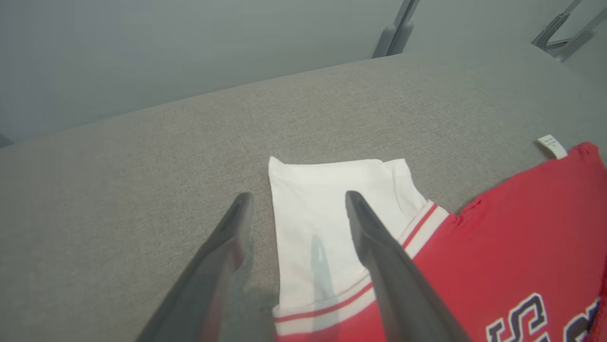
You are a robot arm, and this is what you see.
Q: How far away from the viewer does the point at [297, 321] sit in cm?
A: Around 14.9 cm.
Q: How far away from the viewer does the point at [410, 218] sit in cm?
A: Around 18.8 cm.
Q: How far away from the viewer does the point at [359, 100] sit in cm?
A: Around 27.2 cm.
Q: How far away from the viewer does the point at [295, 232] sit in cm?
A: Around 17.5 cm.
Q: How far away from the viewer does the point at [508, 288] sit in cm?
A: Around 16.4 cm.
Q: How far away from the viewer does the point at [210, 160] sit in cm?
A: Around 20.0 cm.
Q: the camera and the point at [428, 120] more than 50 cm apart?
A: No
